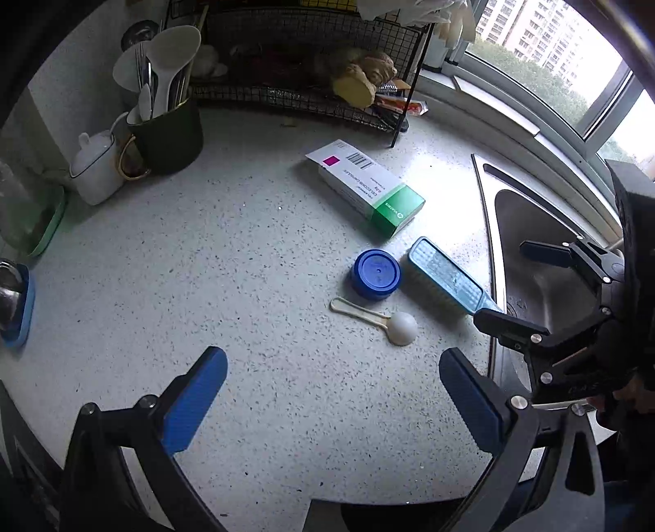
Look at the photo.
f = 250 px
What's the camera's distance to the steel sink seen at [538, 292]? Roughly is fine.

approx. 507 mm

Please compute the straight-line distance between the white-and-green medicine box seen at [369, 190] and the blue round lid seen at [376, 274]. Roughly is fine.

approx. 90 mm

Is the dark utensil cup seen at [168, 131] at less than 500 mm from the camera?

yes

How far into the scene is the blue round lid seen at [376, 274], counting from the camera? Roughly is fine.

approx. 217 mm

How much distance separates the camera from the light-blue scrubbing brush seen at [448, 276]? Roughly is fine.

approx. 221 mm

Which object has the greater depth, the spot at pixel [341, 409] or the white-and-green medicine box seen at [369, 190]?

the white-and-green medicine box seen at [369, 190]

